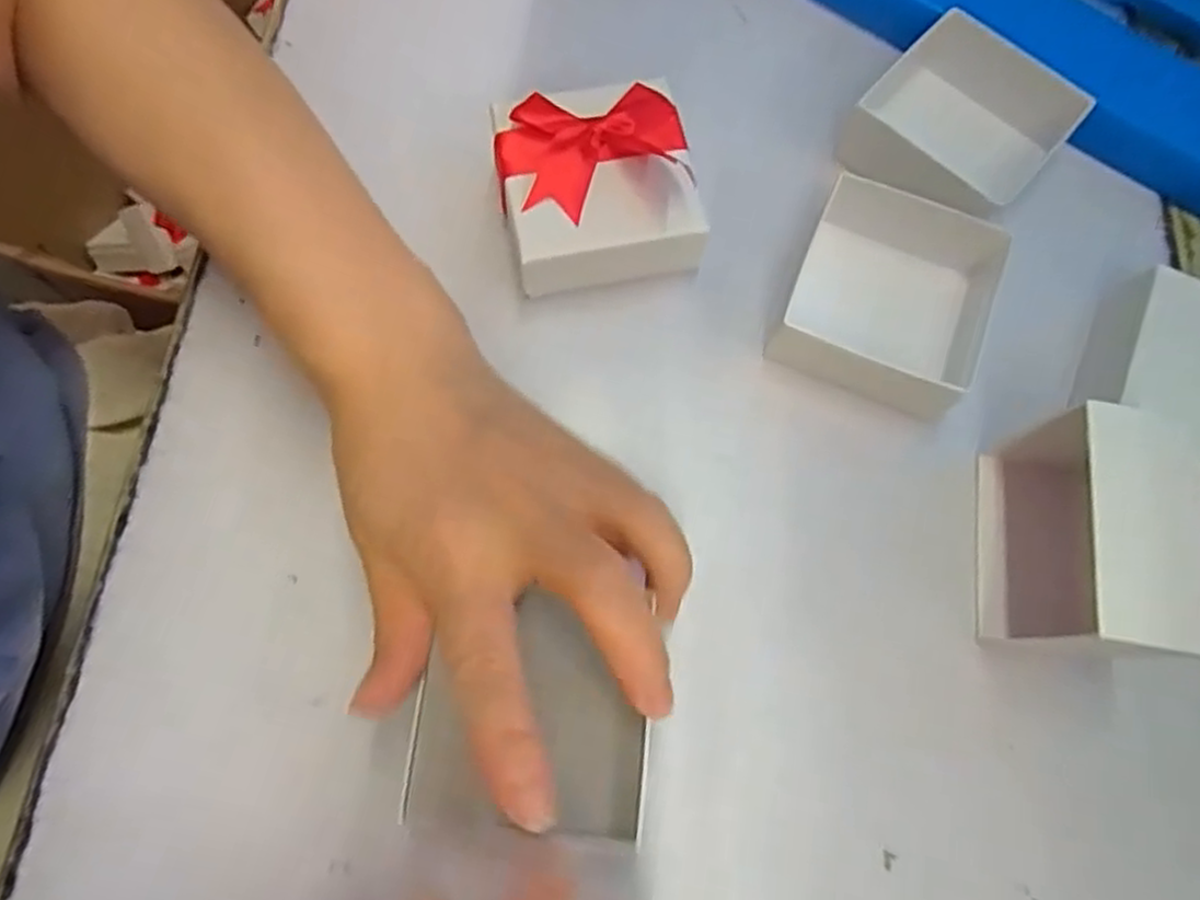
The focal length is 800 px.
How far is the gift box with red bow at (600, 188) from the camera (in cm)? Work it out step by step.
Edges: (582, 90), (616, 284)
Physical size ≈ 7.6 cm
Apparent size = √((616 - 582)² + (284 - 90)²) = 197 px
Distance = focal length × physical size / apparent size = 800 × 7.6 / 197 = 30.9 cm
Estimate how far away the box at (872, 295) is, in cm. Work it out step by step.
Edges: (937, 202), (860, 397)
Physical size ≈ 7.7 cm
Apparent size = √((937 - 860)² + (397 - 202)²) = 210 px
Distance = focal length × physical size / apparent size = 800 × 7.7 / 210 = 29.3 cm
